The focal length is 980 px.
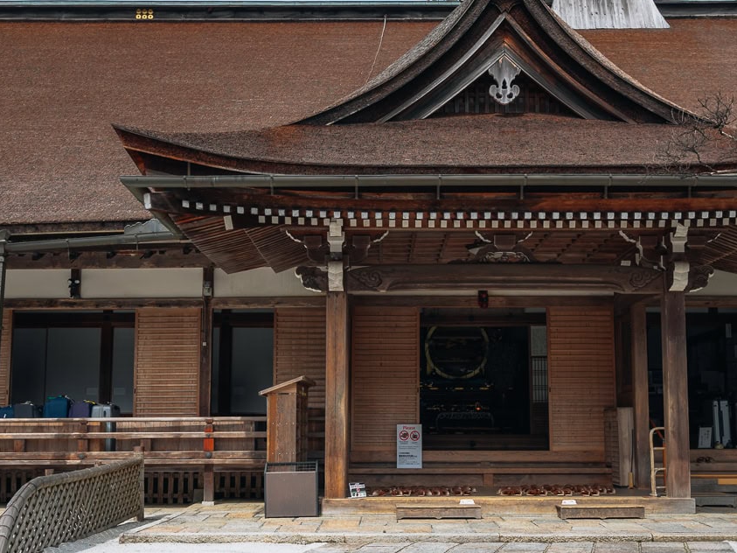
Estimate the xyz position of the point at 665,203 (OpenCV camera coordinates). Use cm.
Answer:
(289, -71, 954)

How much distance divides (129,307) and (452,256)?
13.9 ft

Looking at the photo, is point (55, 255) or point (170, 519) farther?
point (55, 255)

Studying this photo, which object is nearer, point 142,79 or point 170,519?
point 170,519

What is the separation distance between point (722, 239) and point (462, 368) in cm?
706

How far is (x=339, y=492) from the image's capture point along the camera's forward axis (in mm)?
10467

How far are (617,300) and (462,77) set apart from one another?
3.58 m

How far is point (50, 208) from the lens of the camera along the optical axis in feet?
37.7

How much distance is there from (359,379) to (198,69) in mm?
6403

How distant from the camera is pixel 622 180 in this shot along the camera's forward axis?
9.22m

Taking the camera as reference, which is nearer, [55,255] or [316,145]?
[316,145]

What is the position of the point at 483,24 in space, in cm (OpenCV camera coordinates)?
(128, -282, 1098)

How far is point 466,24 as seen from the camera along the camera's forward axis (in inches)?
430

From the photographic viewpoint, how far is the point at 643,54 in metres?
16.6

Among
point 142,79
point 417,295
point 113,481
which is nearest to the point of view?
point 113,481

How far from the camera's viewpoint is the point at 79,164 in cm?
1275

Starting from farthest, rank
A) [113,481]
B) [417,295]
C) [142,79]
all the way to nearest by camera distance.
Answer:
[142,79] > [417,295] > [113,481]

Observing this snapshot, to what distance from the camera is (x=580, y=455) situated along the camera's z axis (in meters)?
12.5

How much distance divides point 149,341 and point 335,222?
161 inches

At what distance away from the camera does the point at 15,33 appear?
17.6 metres

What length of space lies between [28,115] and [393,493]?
769 cm

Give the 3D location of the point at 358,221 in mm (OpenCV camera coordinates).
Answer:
(-105, -551, 9930)

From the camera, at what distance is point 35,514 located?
27.1ft
